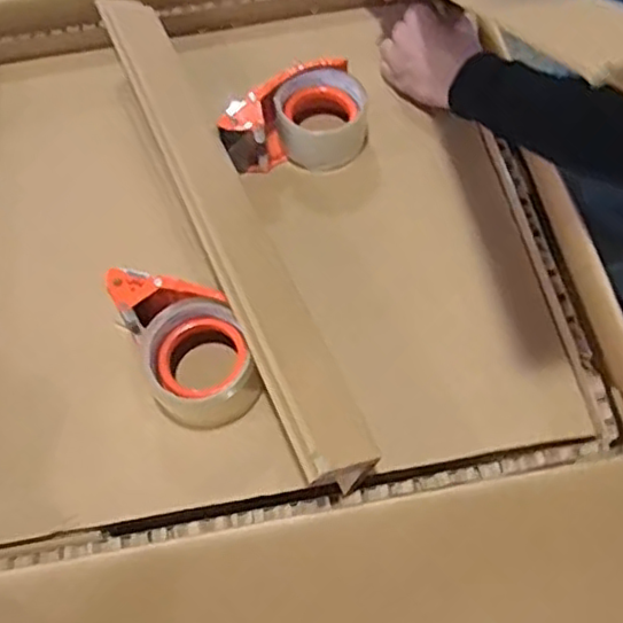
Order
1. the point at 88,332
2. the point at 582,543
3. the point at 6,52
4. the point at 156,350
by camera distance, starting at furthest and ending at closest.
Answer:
the point at 6,52, the point at 88,332, the point at 156,350, the point at 582,543

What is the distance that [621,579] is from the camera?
50.9 centimetres

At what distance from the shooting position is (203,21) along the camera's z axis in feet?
2.609

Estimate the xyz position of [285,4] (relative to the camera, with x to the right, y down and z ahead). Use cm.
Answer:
(-2.8, -33.3, 79.3)

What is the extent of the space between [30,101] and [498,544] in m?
0.633

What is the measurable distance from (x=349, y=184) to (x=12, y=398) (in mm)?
360

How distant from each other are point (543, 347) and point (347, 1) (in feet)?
1.477

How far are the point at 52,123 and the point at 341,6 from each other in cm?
33.7

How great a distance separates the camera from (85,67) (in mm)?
786

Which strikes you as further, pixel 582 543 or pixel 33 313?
pixel 33 313

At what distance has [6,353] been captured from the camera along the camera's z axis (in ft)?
2.104

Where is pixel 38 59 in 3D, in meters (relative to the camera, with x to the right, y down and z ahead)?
(-0.289, -0.268, 0.781)

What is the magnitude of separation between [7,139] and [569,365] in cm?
59.3

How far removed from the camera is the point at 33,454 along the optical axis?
58.4 cm

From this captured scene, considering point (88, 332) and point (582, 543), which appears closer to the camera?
point (582, 543)

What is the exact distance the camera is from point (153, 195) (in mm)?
724

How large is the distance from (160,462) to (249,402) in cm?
8.5

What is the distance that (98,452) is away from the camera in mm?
579

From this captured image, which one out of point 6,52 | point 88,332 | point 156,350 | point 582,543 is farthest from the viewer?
point 6,52

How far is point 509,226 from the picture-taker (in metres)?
0.645

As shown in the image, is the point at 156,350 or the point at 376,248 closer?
the point at 156,350

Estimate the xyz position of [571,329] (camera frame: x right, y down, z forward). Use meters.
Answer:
(0.212, 0.015, 0.582)

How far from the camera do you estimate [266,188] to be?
702 millimetres
